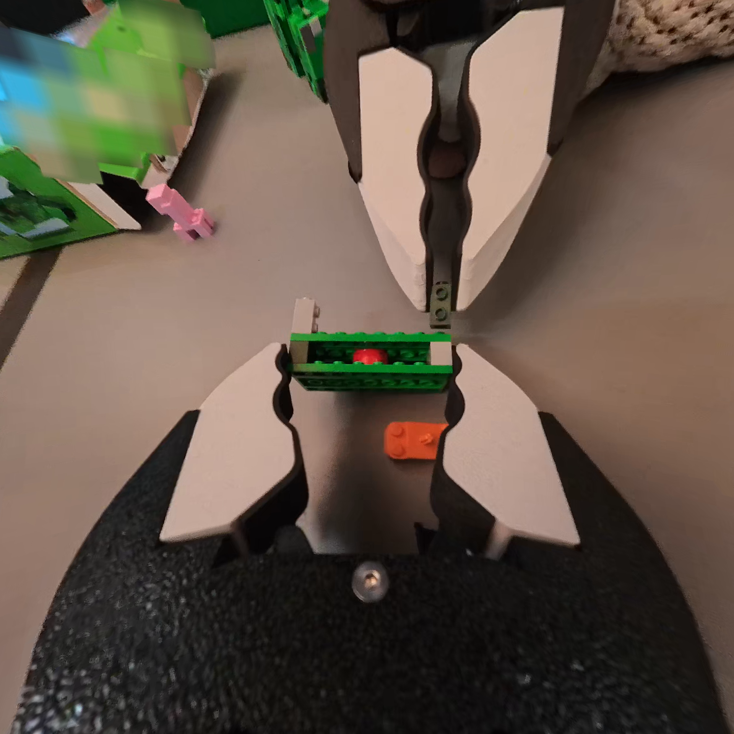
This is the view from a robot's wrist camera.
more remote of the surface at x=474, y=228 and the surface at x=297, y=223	surface at x=297, y=223
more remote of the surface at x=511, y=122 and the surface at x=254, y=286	surface at x=254, y=286
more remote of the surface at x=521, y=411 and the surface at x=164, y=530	surface at x=521, y=411
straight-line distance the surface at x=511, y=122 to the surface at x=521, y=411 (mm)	93
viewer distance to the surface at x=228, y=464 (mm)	73
